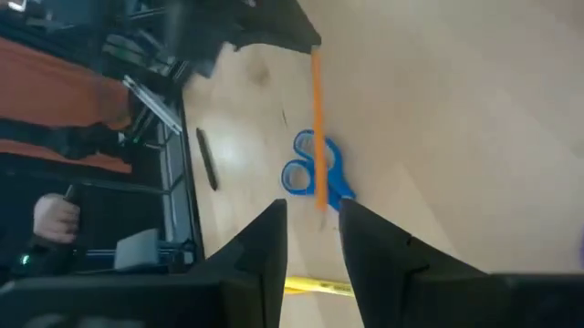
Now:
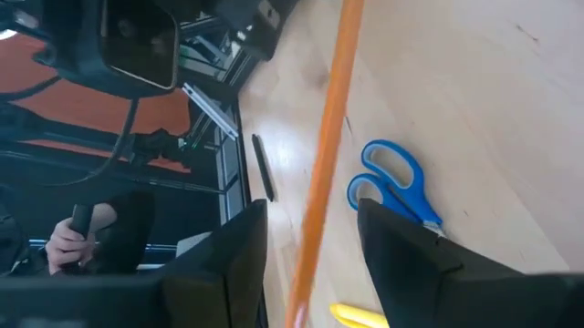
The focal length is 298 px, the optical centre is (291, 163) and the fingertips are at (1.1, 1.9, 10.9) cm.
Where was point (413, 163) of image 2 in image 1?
[334, 148]
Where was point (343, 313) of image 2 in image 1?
[287, 284]
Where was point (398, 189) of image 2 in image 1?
[322, 171]
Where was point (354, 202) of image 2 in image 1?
[287, 185]
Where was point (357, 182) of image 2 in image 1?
[289, 167]
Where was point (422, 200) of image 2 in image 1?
[341, 179]
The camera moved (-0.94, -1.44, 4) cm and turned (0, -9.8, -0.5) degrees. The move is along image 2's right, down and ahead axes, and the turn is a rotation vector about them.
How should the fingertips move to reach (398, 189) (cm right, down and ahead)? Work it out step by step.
Match in image 1: (322, 171)
Lens distortion: small
Corrected for the turn = (322, 171) rotated by (0, 9.8, 0.5) degrees = (375, 172)
Parallax in x = 375 − 398 = -23 px
Pixels from centre = 375 − 291 = 84 px
Depth = (focal length × move right − pixels from centre × move ahead) / parallax = (298 × (-0.94) − 84 × 4) / (-23) = (-280.12 − 336) / (-23) = -616.12 / (-23) = 26.8 cm
Right of the camera = (x − centre x) × depth / focal length = (398 − 291) × 26.8 / 298 = 9.6 cm
Down from the camera = (y − centre y) × depth / focal length = (189 − 163) × 26.8 / 298 = 2.3 cm
From the fingertips = (right, down, depth) − fingertips = (9.6, 2.3, 26.8) − (1.1, 1.9, 10.9) = (8.5, 0.4, 15.9) cm
Between the fingers? no
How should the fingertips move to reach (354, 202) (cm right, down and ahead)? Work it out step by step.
Match in image 1: (287, 185)
Lens distortion: small
Corrected for the turn = (287, 185) rotated by (0, 9.8, 0.5) degrees = (338, 185)
Parallax in y = 185 − 202 = -17 px
Pixels from centre = 185 − 163 = 22 px
Depth = (focal length × move down − pixels from centre × move ahead) / parallax = (298 × (-1.44) − 22 × 4) / (-17) = (-429.12 − 88) / (-17) = -517.12 / (-17) = 30.4 cm
Right of the camera = (x − centre x) × depth / focal length = (354 − 291) × 30.4 / 298 = 6.4 cm
Down from the camera = (y − centre y) × depth / focal length = (202 − 163) × 30.4 / 298 = 4.0 cm
From the fingertips = (right, down, depth) − fingertips = (6.4, 4.0, 30.4) − (1.1, 1.9, 10.9) = (5.3, 2.1, 19.5) cm
Between the fingers? no
